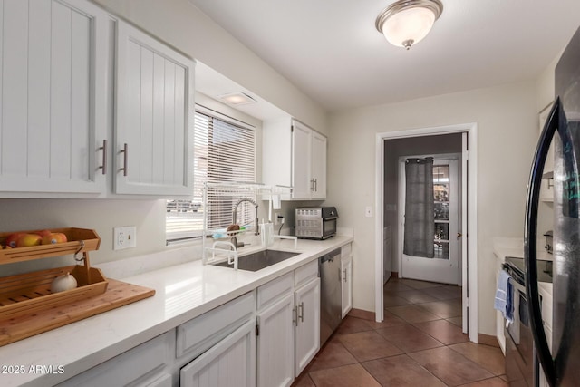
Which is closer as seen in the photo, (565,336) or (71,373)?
(565,336)

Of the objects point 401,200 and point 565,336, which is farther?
point 401,200

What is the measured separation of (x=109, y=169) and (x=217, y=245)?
1.05m

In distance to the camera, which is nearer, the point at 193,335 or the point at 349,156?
the point at 193,335

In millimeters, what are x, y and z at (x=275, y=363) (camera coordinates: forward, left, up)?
(1661, 84, -1017)

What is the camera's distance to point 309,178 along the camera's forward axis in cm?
288

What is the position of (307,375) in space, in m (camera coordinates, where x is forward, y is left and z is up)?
(2.05, -0.13, -1.34)

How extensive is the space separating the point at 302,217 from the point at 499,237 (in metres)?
1.82

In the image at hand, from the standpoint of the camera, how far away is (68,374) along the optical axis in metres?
0.70

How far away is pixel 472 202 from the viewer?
262 cm

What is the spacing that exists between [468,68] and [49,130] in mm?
2683

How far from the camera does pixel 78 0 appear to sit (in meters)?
1.01

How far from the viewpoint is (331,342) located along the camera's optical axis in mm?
2531

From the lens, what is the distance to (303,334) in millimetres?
2006

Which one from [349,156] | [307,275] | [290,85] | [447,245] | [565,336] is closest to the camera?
[565,336]

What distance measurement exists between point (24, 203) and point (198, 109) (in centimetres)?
118

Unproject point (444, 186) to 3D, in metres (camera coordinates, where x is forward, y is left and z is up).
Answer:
(4.19, -2.33, 0.11)

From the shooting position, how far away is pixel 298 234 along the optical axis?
293 cm

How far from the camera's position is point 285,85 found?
2.43 metres

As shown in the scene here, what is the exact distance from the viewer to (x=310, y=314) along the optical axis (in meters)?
2.12

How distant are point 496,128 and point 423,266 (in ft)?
8.15

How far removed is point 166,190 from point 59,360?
2.56 ft

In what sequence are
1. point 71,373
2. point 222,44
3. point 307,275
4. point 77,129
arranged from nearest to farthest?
point 71,373 → point 77,129 → point 222,44 → point 307,275
